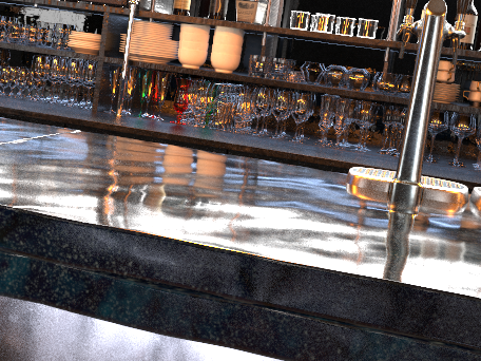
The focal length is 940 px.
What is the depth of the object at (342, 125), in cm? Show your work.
Opposite edges: (345, 97), (339, 146)
True span ~ 22.6 cm
Apparent span = sqrt((345 - 339)**2 + (146 - 97)**2) = 49 px
Distance from the camera = focal length * true span / apparent span = 940 * 22.6 / 49 = 433.6 cm
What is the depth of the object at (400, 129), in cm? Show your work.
Opposite edges: (401, 105), (398, 152)
True span ~ 22.0 cm
Apparent span = sqrt((401 - 398)**2 + (152 - 105)**2) = 47 px
Distance from the camera = focal length * true span / apparent span = 940 * 22.0 / 47 = 440.0 cm
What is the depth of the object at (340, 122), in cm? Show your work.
Opposite edges: (345, 98), (336, 145)
True span ~ 22.2 cm
Apparent span = sqrt((345 - 336)**2 + (145 - 98)**2) = 48 px
Distance from the camera = focal length * true span / apparent span = 940 * 22.2 / 48 = 434.8 cm
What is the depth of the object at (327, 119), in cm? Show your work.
Opposite edges: (333, 95), (320, 145)
True span ~ 24.1 cm
Apparent span = sqrt((333 - 320)**2 + (145 - 95)**2) = 52 px
Distance from the camera = focal length * true span / apparent span = 940 * 24.1 / 52 = 435.7 cm
